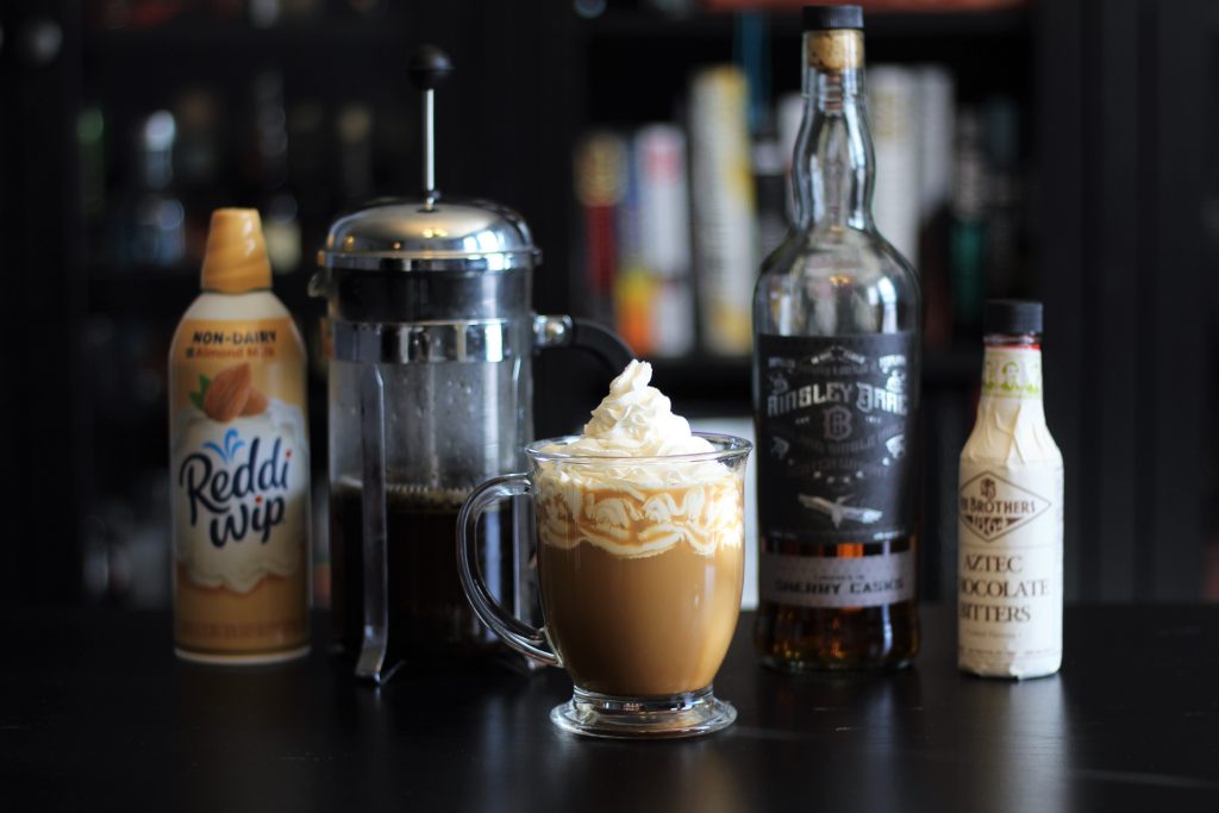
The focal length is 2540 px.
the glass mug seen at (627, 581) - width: 11.1 cm.
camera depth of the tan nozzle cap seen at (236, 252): 112.6 cm.
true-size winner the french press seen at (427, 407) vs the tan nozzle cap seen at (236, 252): The french press.
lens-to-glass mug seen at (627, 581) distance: 99.8 cm.
